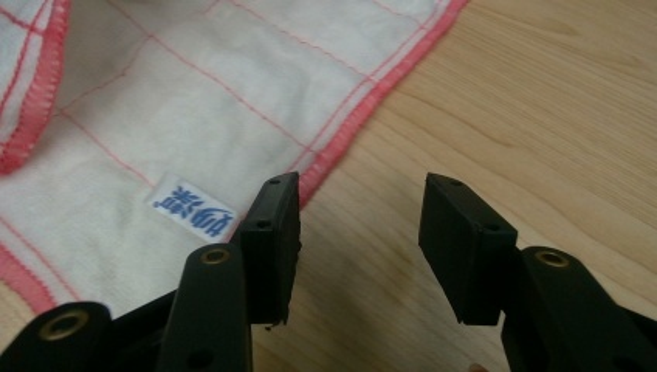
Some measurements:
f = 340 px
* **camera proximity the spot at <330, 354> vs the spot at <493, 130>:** The spot at <330, 354>
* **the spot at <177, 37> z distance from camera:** 15.1 centimetres
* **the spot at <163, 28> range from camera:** 15.3 centimetres
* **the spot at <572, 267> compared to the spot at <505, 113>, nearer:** The spot at <572, 267>
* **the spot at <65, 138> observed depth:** 12.5 centimetres
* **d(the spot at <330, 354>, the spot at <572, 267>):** 6.8 centimetres
